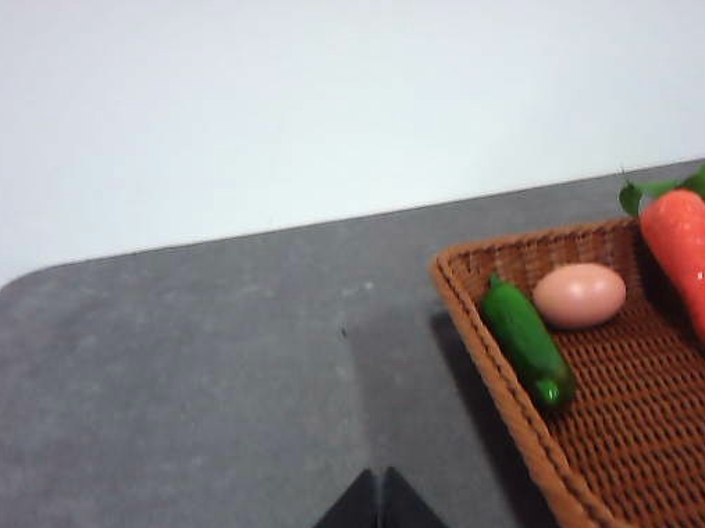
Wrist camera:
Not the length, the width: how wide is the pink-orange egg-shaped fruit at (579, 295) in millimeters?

41 mm

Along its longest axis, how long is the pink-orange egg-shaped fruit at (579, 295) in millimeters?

58 mm

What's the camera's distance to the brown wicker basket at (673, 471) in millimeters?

304 mm

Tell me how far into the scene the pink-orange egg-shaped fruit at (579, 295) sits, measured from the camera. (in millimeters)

404 mm

